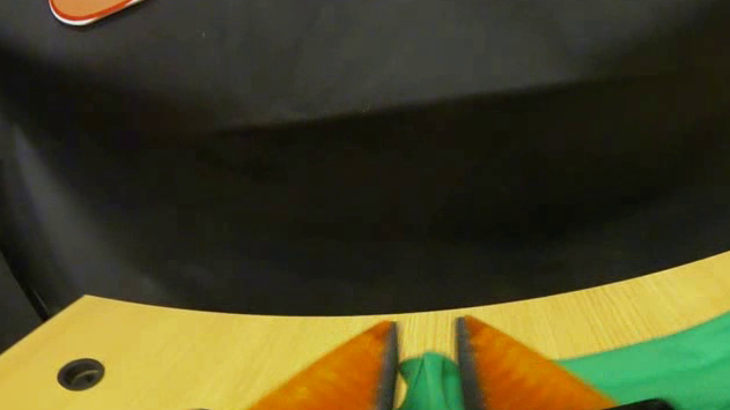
**Tell me the distance from the viewpoint to the spot at pixel <487, 31>. Use centimetres. A rough figure will do. Write numbers in words.**
eighteen centimetres

**the depth at the spot at pixel <355, 118>, in centimetres? A rough figure will do. Write numbers in words.**
twenty-two centimetres

**Estimate depth: the spot at pixel <242, 382>. Use centimetres. A rough figure will do. Write numbers in words.**
twenty-one centimetres

**Relative to the camera, is the spot at pixel <349, 136> nearer than the spot at pixel <389, 35>? True or false?**
false

